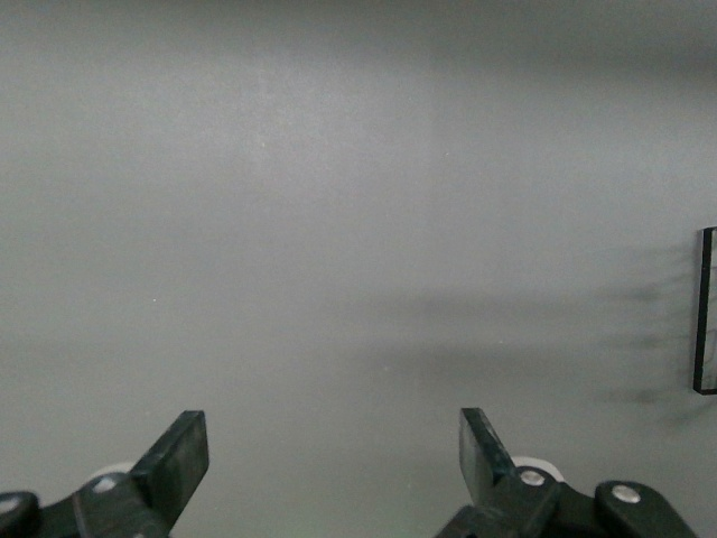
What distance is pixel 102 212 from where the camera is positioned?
22.03 inches

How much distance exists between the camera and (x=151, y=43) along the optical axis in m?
0.522

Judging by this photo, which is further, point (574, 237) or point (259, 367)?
point (259, 367)

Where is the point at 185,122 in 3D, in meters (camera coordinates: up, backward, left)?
(0.188, -0.538, 0.220)

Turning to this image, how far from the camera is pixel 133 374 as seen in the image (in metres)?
0.599

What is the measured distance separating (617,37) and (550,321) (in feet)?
1.164

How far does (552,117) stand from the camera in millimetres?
531

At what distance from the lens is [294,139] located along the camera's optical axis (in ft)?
1.772

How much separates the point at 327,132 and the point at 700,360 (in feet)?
1.904

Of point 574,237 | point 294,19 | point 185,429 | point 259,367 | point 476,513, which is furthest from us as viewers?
point 259,367

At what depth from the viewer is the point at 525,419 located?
1.975ft

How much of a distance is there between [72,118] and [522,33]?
1.848ft

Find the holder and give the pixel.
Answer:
(706,315)

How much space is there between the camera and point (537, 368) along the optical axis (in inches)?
23.18

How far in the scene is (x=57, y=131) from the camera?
0.542 m

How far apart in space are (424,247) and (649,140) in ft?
1.008

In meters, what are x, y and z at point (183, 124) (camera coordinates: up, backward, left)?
(0.186, -0.539, 0.223)

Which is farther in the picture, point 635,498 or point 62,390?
point 62,390
